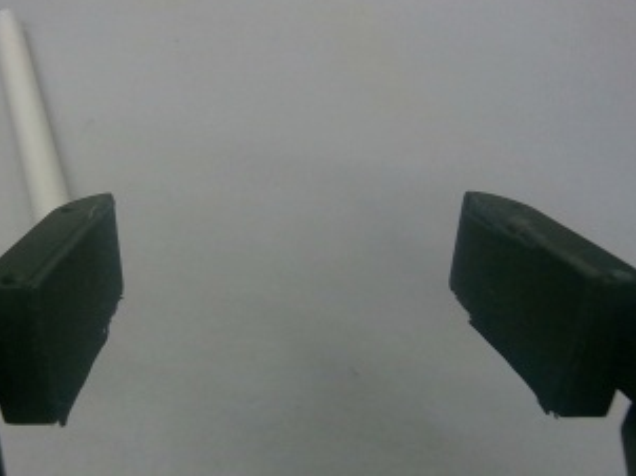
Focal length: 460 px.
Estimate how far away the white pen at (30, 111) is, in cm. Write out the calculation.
Physical span ≈ 1.3 cm
Edge pixels: (11, 116), (44, 109)
Apparent span = sqrt((44 - 11)^2 + (116 - 109)^2) = 34 px
Depth = focal length * physical span / apparent span = 460 * 1.3 / 34 = 17.6 cm
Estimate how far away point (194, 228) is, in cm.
16.1
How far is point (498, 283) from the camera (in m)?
0.084
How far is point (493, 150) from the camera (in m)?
0.181
